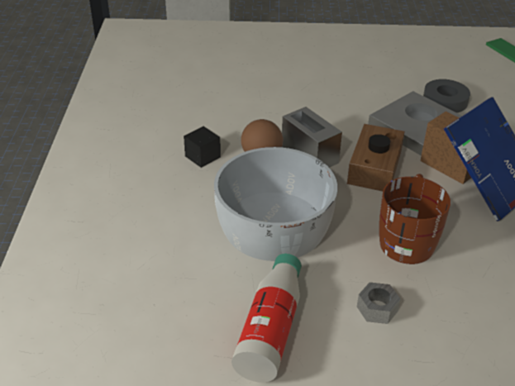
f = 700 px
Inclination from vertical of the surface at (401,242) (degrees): 4
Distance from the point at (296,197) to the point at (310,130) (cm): 11.0
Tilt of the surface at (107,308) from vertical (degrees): 90
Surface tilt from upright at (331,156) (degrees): 0
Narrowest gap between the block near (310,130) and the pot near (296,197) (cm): 4.4
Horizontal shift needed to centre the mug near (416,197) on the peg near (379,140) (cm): 15.0
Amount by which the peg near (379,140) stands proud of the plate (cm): 1.1
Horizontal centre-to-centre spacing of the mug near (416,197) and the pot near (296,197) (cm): 16.0
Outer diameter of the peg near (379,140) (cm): 2.8
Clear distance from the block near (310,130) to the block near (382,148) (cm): 2.0
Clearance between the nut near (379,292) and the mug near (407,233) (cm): 5.3
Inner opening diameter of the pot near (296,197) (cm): 13.5
